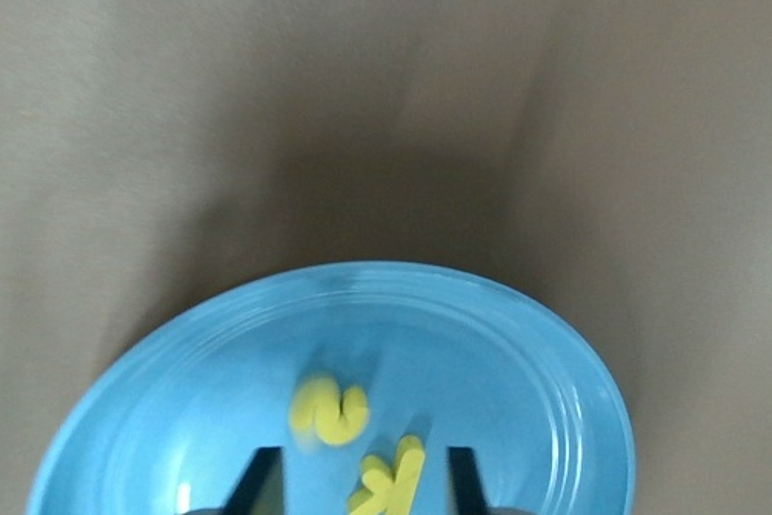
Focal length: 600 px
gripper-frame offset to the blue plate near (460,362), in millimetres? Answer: Right: 30 millimetres / up: 22 millimetres / forward: 42 millimetres.
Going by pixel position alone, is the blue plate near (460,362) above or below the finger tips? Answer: Above.
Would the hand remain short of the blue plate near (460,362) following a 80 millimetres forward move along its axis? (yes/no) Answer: No.
